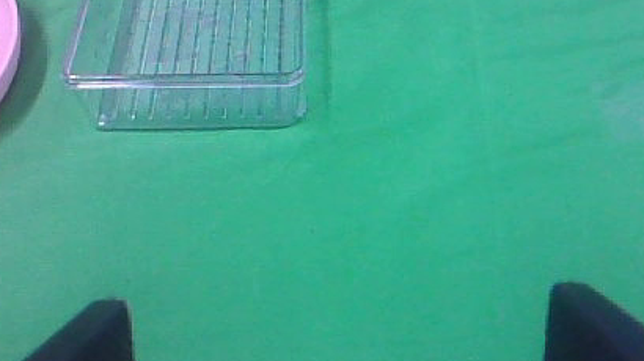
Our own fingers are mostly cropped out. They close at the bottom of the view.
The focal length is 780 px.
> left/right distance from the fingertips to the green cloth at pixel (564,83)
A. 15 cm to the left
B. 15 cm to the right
B
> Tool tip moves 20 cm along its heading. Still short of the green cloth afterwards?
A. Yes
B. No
A
